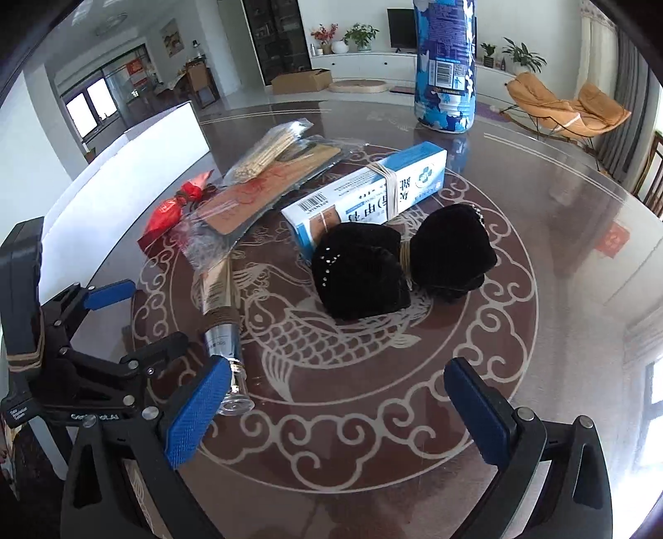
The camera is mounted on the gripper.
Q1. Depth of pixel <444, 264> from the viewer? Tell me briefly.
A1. It's about 13.0 cm away.

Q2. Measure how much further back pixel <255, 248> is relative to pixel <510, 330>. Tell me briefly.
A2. Estimated 6.7 cm.

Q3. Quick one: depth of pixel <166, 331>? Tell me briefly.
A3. 16.7 cm, roughly.

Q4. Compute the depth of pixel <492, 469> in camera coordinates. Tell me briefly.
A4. Roughly 9.0 cm.

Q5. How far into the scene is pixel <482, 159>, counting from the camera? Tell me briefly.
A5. Estimated at 23.9 cm.

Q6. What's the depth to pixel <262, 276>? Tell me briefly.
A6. Roughly 18.3 cm from the viewpoint.

